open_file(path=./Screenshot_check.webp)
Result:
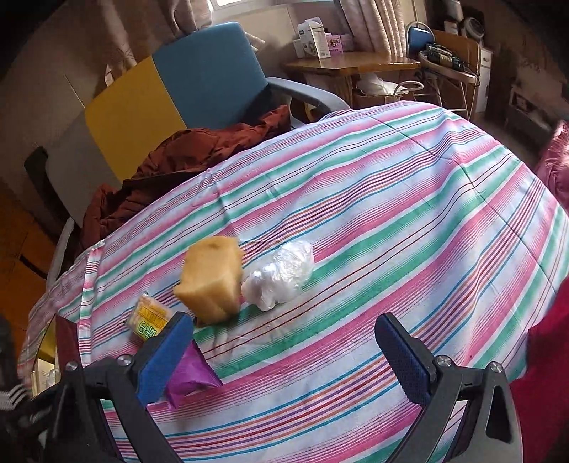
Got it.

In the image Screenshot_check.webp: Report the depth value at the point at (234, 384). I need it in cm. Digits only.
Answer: 17.2
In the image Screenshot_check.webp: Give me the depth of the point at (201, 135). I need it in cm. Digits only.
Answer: 45.2
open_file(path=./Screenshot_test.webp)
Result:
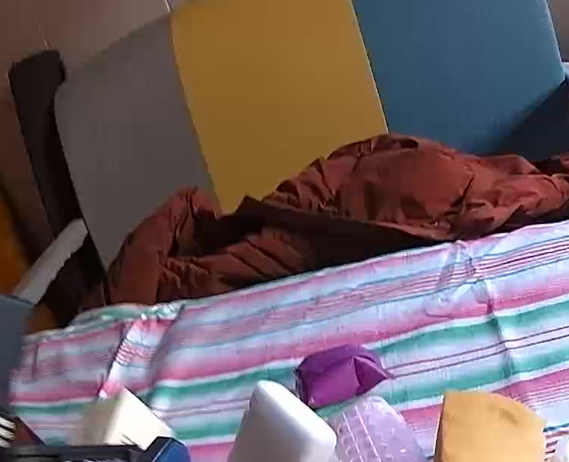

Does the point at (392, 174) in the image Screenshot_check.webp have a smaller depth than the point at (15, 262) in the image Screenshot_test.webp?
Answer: yes
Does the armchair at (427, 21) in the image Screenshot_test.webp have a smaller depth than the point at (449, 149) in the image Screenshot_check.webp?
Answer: no
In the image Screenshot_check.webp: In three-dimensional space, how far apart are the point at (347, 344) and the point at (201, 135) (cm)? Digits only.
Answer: 52.0
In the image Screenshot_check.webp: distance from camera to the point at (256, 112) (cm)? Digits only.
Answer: 77.2
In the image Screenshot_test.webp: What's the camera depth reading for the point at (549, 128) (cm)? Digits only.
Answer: 81.4
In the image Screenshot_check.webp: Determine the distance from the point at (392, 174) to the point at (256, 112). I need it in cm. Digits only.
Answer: 73.7
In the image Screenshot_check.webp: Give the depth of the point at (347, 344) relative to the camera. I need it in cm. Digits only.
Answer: 16.9
